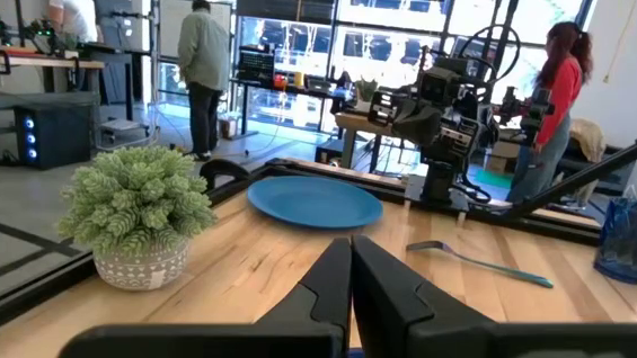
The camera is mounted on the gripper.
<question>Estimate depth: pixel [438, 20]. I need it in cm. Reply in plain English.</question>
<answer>Seen from the camera, pixel [438, 20] lies at a depth of 394 cm.</answer>
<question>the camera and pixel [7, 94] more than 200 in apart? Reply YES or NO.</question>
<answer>NO</answer>
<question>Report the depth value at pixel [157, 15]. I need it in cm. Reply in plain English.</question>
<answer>From where the picture was taken, pixel [157, 15] is about 420 cm away.</answer>
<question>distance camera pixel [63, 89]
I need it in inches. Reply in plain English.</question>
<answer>In camera coordinates, pixel [63, 89] has a depth of 138 in.</answer>
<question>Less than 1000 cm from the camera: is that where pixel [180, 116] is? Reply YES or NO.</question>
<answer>YES</answer>
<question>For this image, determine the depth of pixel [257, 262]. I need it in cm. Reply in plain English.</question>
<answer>In this image, the depth of pixel [257, 262] is roughly 47 cm.</answer>
